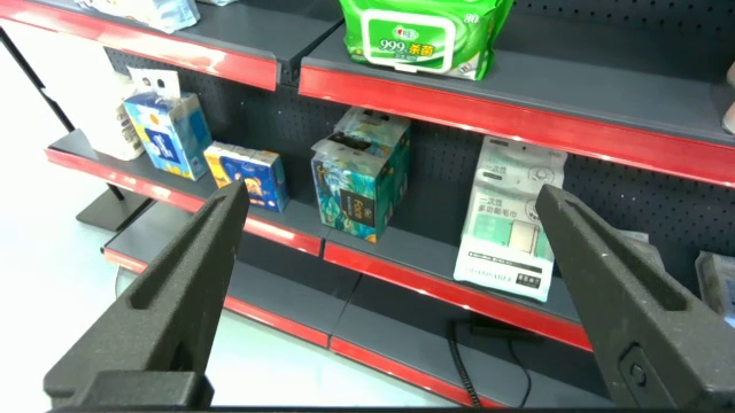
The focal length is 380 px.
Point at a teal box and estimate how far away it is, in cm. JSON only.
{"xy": [362, 172], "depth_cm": 64.6}
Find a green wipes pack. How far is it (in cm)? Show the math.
Position in the image: (425, 33)
Edge pixels: (343, 40), (495, 40)
Span in pixels = 495 - 343 = 152 px
Real span ≈ 18.5 cm
Depth = focal length * real span / span in pixels = 380 * 18.5 / 152 = 46.2 cm
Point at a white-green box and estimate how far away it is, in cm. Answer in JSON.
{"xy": [512, 218], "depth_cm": 70.3}
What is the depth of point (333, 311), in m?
1.013
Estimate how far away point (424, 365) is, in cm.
94.0
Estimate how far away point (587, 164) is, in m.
0.731
